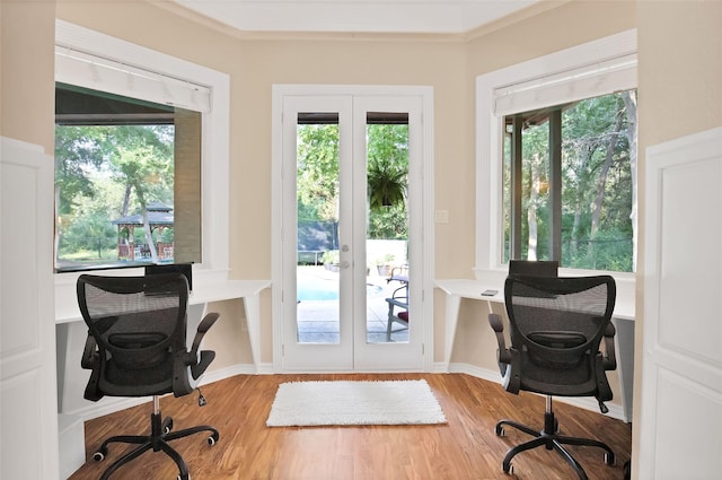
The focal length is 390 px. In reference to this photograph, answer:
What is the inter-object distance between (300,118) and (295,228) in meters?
0.91

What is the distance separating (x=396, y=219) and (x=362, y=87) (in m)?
1.11

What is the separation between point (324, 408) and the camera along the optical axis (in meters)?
2.55

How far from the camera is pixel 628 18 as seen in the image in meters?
2.42

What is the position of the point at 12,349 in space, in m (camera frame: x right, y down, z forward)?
(-0.44, 0.14, 0.50)

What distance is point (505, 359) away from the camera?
6.23 feet

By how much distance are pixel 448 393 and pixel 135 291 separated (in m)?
2.15

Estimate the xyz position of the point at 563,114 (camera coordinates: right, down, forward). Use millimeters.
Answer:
(1475, -912, 2855)

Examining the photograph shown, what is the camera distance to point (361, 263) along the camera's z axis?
322 cm

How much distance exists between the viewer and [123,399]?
104 inches

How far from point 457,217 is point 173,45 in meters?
2.50

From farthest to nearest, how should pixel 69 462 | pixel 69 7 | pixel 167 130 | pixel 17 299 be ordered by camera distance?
pixel 167 130 > pixel 69 7 > pixel 69 462 > pixel 17 299

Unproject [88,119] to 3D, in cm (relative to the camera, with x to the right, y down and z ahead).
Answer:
(-176, -78, 253)

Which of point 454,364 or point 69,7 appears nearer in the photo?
point 69,7

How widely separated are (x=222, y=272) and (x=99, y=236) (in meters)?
0.86

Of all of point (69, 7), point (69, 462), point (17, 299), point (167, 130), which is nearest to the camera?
point (17, 299)

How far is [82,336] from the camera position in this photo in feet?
7.28

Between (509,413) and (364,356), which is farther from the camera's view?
(364,356)

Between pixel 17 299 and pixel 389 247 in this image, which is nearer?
pixel 17 299

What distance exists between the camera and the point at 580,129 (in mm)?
2770

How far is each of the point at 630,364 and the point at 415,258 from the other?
62.6 inches

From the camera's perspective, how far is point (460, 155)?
321cm

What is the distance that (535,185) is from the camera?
2992 millimetres
